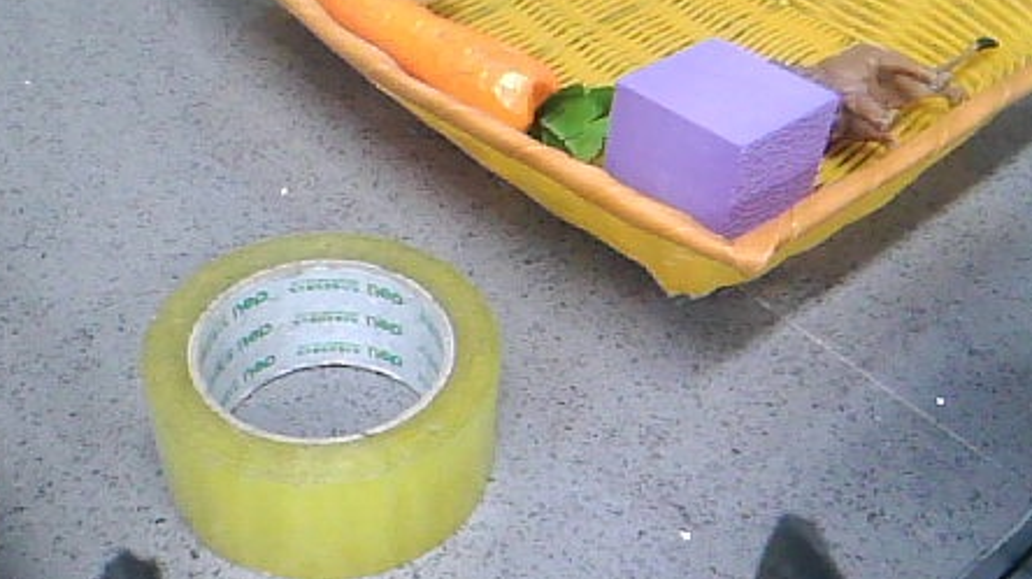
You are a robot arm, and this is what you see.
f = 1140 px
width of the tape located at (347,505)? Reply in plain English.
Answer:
About 10.1 centimeters, judging by the image.
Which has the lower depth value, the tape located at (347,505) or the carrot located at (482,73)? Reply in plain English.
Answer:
The tape, by the look of it.
